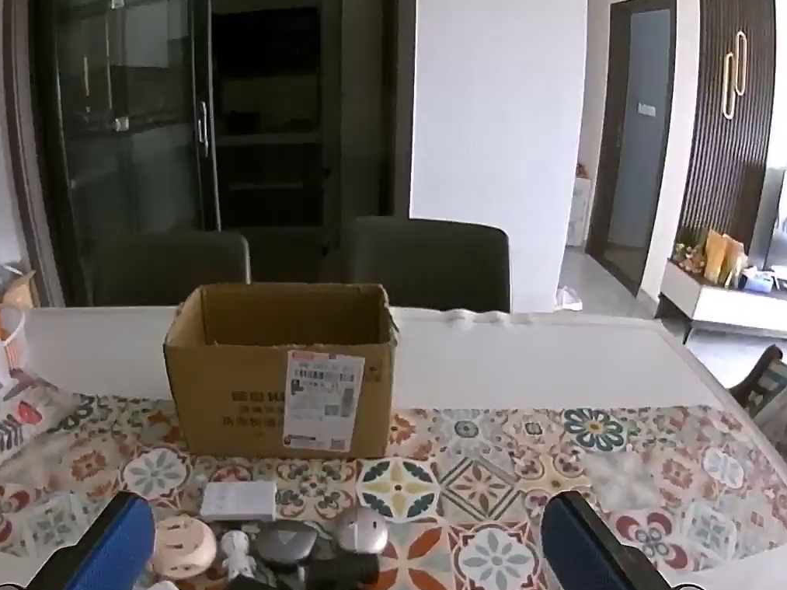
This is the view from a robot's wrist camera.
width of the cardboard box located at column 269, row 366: 232 mm
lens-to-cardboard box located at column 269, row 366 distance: 472 mm
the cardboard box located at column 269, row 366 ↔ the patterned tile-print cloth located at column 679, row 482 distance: 517 mm
